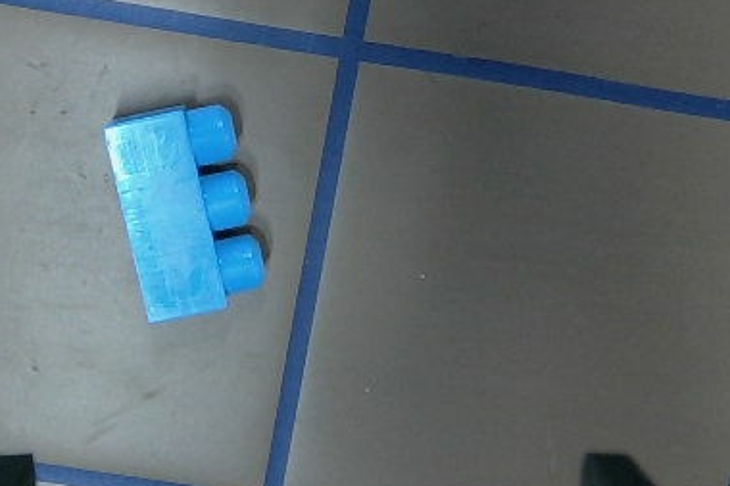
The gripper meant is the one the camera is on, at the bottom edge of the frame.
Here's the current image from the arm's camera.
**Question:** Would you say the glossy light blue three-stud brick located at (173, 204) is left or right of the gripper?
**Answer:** My answer: left.

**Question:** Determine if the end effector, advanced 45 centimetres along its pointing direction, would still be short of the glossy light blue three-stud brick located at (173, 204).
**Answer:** no

